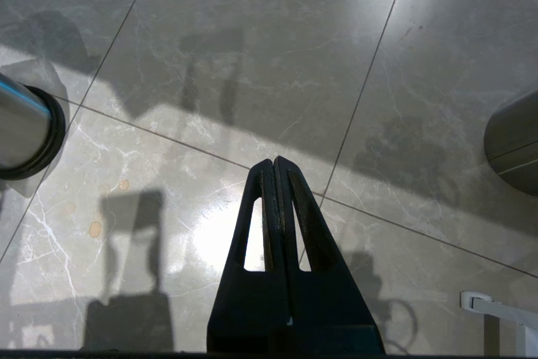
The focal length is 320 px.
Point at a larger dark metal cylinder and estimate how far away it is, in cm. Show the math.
Location: (526, 131)
Edges: (525, 92), (525, 192)
Apparent size = 192 - 92 = 100 px
Real size ≈ 19.1 cm
Distance from the camera = focal length * real size / apparent size = 320 * 19.1 / 100 = 61.1 cm
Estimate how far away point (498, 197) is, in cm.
63.3
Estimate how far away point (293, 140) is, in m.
0.69
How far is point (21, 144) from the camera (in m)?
0.66
